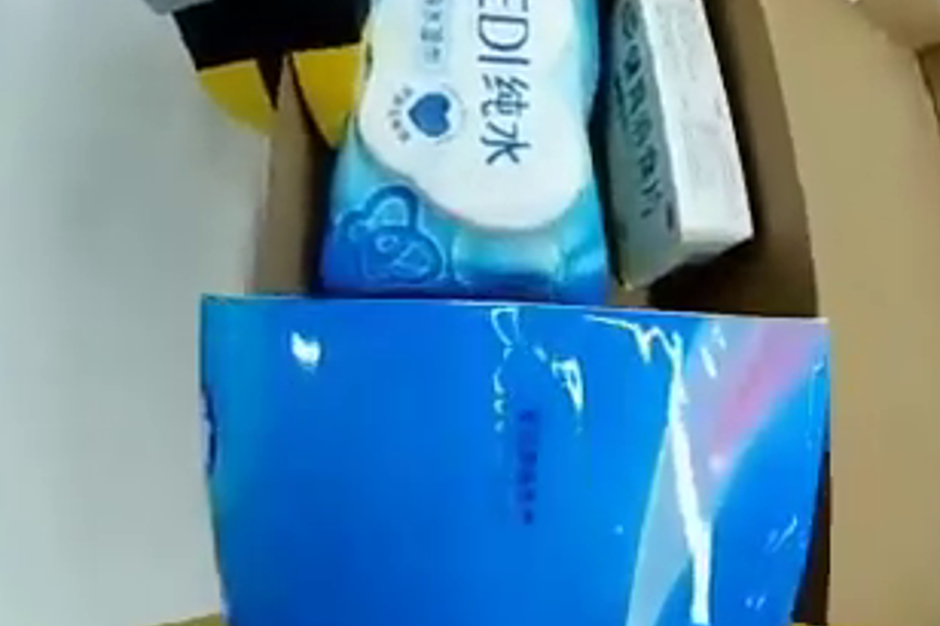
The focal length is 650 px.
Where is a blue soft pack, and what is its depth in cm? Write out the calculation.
Location: (462, 178)
Opposite edges: (354, 122), (586, 132)
Span in pixels = sqrt((586 - 354)^2 + (132 - 122)^2) = 232 px
Actual span ≈ 7.4 cm
Distance = focal length * actual span / span in pixels = 650 * 7.4 / 232 = 20.7 cm
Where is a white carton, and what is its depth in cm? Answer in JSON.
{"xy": [679, 209], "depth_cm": 20.1}
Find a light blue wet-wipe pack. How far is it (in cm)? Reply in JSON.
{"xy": [517, 526], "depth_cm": 7.9}
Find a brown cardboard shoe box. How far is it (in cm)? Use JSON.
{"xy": [889, 209], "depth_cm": 21.1}
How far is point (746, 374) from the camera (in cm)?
8.4
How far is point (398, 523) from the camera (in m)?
0.08
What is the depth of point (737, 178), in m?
0.20
